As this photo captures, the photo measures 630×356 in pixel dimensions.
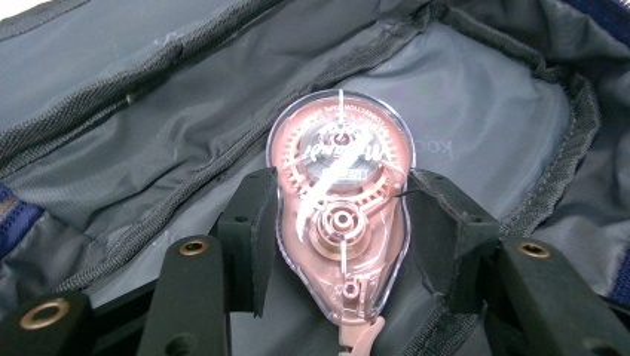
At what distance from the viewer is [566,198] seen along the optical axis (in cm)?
10.8

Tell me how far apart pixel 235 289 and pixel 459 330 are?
5.8 centimetres

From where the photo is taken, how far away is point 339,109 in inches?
4.34

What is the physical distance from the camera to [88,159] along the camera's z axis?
0.330 feet

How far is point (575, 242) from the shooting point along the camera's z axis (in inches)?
3.68

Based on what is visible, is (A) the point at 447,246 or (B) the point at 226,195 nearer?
(A) the point at 447,246

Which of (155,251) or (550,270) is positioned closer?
(550,270)

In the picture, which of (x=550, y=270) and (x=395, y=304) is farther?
(x=395, y=304)

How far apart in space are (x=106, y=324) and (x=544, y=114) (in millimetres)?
162

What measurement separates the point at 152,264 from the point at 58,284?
1.07 inches

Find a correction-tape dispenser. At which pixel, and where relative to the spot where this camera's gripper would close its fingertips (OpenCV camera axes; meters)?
(339, 215), offset (-0.003, 0.003, -0.020)

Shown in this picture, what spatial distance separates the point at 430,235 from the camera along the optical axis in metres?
0.085

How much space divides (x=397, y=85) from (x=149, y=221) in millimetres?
114

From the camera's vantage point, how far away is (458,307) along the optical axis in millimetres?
76

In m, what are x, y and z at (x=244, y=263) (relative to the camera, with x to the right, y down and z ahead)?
(-0.016, 0.019, 0.073)

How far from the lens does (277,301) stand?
0.102 metres

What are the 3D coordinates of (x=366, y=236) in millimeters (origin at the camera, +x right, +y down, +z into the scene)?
(15, 17, 92)

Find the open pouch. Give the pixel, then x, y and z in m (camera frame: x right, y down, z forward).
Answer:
(482,111), at (0.071, -0.028, 0.137)

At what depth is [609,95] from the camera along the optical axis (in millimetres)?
118
